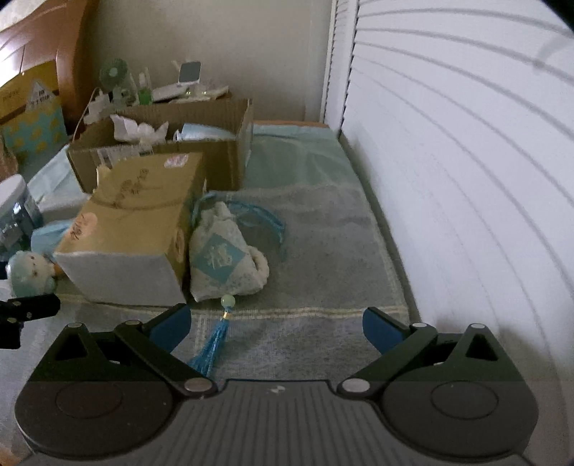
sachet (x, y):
(224, 255)
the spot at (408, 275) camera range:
217 mm.
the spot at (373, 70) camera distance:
280 mm.
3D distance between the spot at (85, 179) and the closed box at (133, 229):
198 mm.
